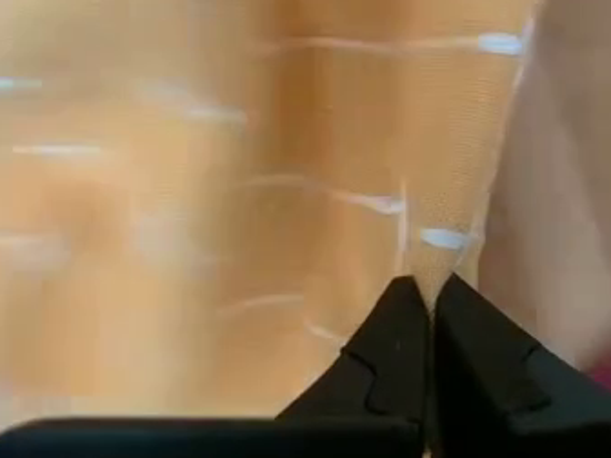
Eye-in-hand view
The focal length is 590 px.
Q1. Estimate depth: the spot at pixel [350, 329]. In m, please. A rough figure will do. Number only.
A1. 0.14

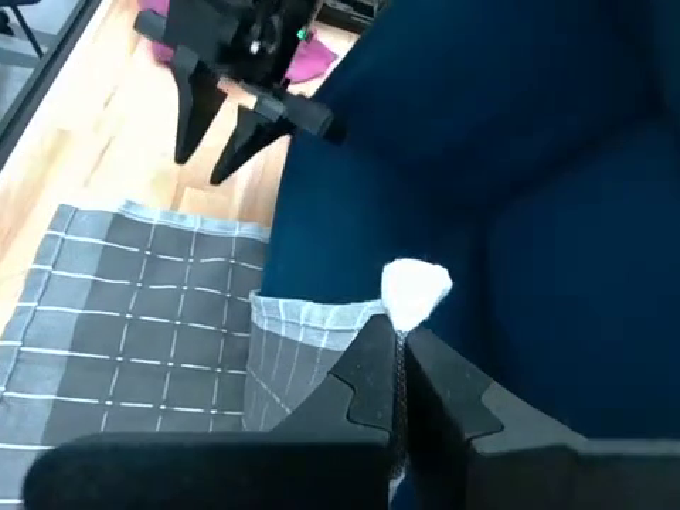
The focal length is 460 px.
Q2. Estimate depth: the spot at pixel [47, 131]. In m, please. A rough figure will do. Number only.
A2. 0.42

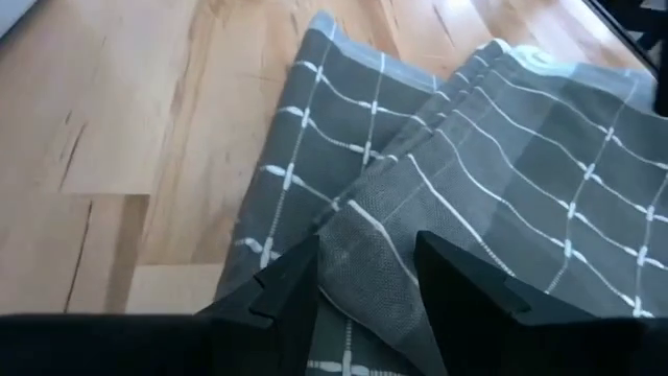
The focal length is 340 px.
Q3. Estimate depth: the spot at pixel [9, 213]. In m, please. A rough figure will do. Number only.
A3. 0.12

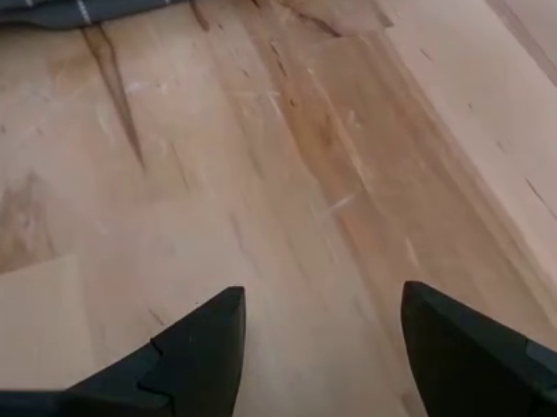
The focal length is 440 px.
Q4. Estimate depth: the spot at pixel [21, 325]. In m, please. A rough figure will do. Number only.
A4. 0.12

